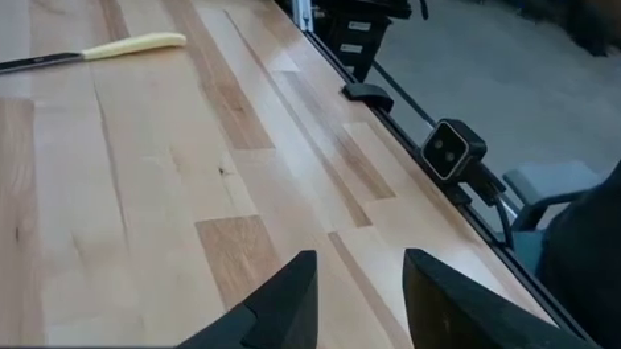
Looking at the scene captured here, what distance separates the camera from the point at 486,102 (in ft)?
9.82

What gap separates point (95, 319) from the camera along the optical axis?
21.9cm

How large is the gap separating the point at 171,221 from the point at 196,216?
0.056 ft

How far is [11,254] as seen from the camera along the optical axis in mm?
233

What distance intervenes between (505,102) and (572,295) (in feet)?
9.99

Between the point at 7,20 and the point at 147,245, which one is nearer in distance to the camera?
the point at 147,245

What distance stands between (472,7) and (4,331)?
18.581 ft

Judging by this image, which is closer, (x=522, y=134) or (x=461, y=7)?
(x=522, y=134)

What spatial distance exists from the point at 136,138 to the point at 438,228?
255 millimetres

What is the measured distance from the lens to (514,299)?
1.051 feet

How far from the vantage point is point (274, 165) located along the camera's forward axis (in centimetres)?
36.0

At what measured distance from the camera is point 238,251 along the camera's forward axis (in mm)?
279

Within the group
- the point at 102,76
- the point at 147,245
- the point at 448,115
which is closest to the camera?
the point at 147,245

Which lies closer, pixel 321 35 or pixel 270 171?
pixel 270 171

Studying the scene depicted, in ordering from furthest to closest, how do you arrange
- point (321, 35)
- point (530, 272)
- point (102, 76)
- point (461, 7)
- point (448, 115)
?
point (461, 7) → point (448, 115) → point (321, 35) → point (102, 76) → point (530, 272)

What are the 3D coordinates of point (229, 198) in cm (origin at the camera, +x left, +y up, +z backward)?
(5.9, -1.8, -31.5)

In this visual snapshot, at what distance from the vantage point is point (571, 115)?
3.32 metres

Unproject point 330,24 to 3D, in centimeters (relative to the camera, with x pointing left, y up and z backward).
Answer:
(-3.6, 25.9, -75.1)

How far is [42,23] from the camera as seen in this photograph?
1.398 feet

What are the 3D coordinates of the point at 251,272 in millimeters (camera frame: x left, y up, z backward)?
(37, -62, -269)

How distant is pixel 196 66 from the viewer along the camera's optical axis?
0.45 metres

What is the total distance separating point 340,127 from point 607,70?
5566mm

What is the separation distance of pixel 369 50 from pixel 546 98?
10.506 feet
